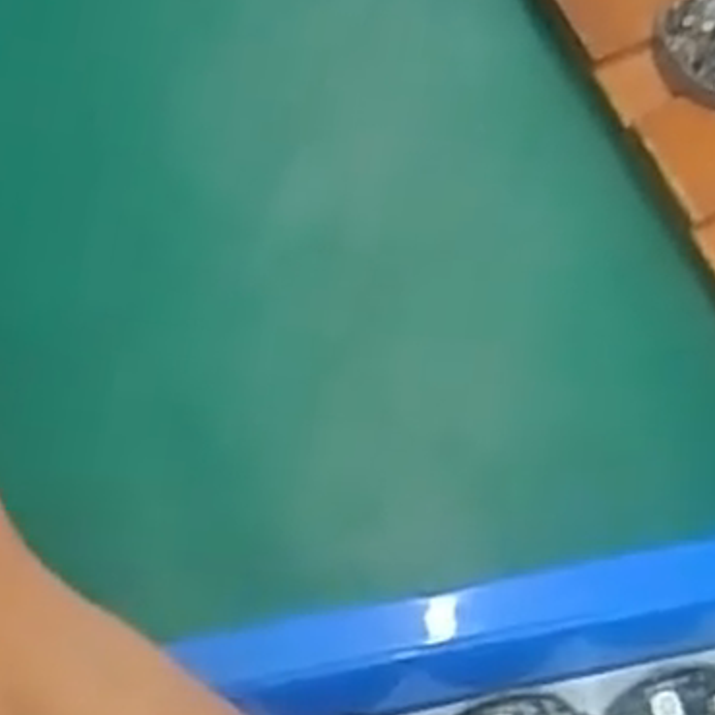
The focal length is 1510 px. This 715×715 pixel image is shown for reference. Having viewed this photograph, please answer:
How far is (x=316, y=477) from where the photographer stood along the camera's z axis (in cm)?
29.4

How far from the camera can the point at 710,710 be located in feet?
0.864

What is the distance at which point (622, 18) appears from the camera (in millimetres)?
303

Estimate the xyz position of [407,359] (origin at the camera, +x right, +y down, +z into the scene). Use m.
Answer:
(0.010, 0.000, 0.295)

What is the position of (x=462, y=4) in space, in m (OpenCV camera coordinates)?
(0.022, -0.075, 0.315)

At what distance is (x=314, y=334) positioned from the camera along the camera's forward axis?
294 millimetres

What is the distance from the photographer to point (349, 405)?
11.57 inches

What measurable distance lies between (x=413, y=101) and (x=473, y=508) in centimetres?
8.3

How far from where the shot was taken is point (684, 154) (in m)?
0.292

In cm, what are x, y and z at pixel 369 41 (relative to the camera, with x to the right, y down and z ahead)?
(0.2, -6.6, 31.5)

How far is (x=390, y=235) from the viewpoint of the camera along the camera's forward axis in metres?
0.300

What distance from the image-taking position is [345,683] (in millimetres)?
258

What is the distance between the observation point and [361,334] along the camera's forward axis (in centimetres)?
29.5
